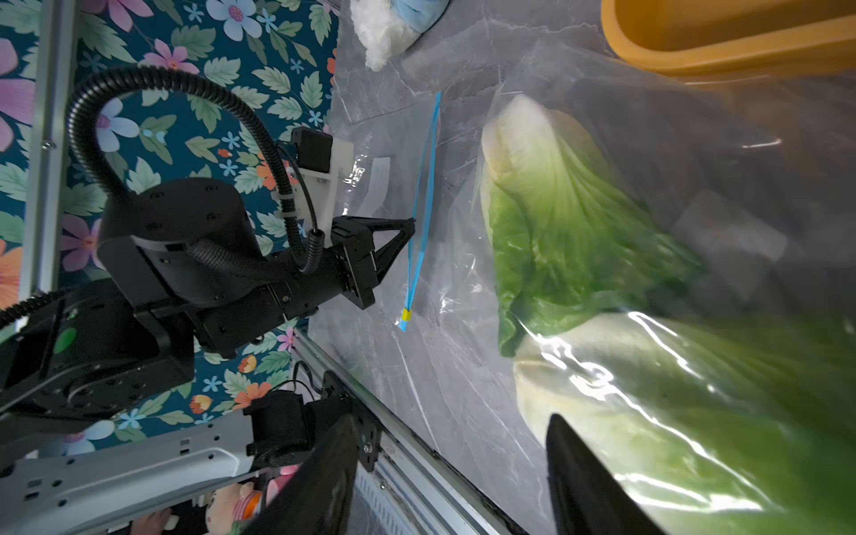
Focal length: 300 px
**Suppose the robot is aiming for the cabbage at (584, 253) but is positioned above the blue zip strip at (432, 130) by mistake. To fix this, should it move right or left?
(A) right
(B) left**
(A) right

**If the blue zip strip at (432, 130) tows the cabbage at (584, 253) behind it, which way is the pair heading in the image, left or right?
(A) right
(B) left**
(B) left

**If a sensor reports each object's distance from the lens in meters, which reading would be higher, the cabbage at (584, 253) or the blue zip strip at (432, 130)?
(A) the cabbage
(B) the blue zip strip**
(B) the blue zip strip

**If y coordinates were measured upward from the bottom edge of the photo, which of the blue zip strip at (432, 130) or the cabbage at (584, 253) would have the larger y?
(A) the cabbage
(B) the blue zip strip**
(B) the blue zip strip

**In a nearest-first ordering of the blue zip strip at (432, 130) and the cabbage at (584, 253) by distance from the camera, would placing the cabbage at (584, 253) second be correct or wrong?
(A) wrong
(B) correct**
(A) wrong

